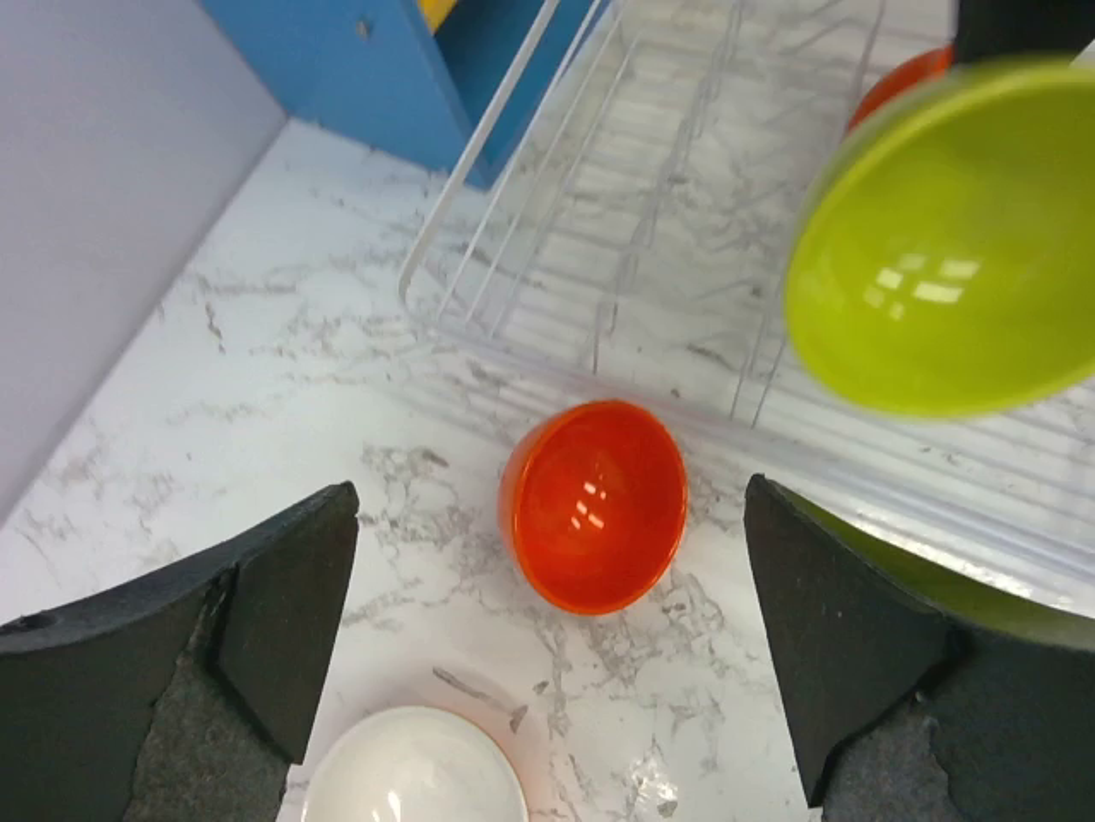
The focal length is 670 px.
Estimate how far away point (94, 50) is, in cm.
40.6
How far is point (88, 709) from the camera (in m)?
0.065
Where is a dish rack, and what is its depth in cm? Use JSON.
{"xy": [618, 266], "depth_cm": 45.1}
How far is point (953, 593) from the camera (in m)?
0.084
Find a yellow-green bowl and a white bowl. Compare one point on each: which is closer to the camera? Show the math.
Yellow-green bowl: at (941, 274), depth ≈ 22.1 cm
White bowl: at (408, 762), depth ≈ 37.2 cm
Depths: 22.1 < 37.2
Closer: yellow-green bowl
